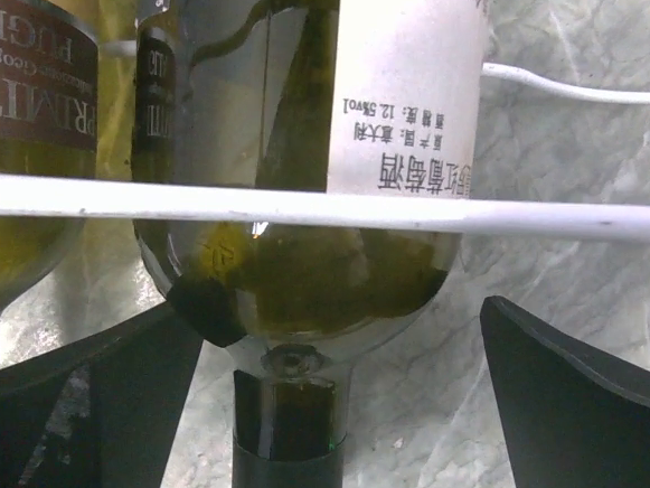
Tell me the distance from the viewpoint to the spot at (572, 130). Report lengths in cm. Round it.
16
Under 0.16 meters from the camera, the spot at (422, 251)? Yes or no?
yes
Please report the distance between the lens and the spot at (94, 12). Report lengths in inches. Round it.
5
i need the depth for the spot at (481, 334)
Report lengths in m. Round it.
0.16
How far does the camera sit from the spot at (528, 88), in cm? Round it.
16
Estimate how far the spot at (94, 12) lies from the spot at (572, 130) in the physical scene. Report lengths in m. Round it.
0.14
